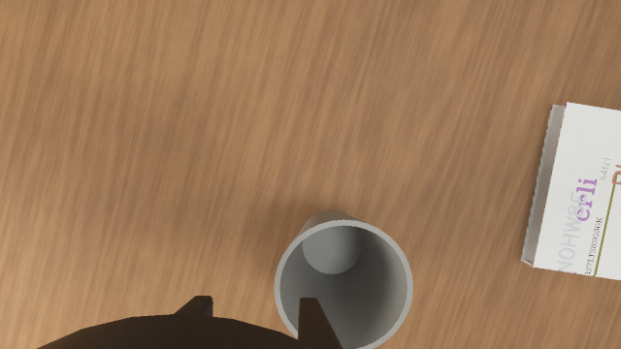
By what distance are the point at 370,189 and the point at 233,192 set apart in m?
0.10

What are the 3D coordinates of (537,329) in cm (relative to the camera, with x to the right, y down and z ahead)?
(17.6, 12.0, 30.5)

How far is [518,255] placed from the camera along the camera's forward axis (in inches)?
11.85

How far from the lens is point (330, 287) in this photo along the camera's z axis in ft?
0.90

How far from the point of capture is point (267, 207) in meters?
0.30

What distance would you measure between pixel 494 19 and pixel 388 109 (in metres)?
0.10

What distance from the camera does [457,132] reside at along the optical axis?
293 mm

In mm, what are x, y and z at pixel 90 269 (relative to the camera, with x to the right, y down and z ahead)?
(-167, 73, 298)

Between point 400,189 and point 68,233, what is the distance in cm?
25.2

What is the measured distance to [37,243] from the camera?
296 millimetres

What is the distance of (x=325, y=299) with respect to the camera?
25.8cm

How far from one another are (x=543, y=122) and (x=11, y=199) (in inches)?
15.84

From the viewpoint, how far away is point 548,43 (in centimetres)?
28.9

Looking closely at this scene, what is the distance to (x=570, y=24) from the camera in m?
0.29

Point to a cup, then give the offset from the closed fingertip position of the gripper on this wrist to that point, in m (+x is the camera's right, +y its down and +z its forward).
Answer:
(345, 279), offset (0.042, 0.031, 0.162)
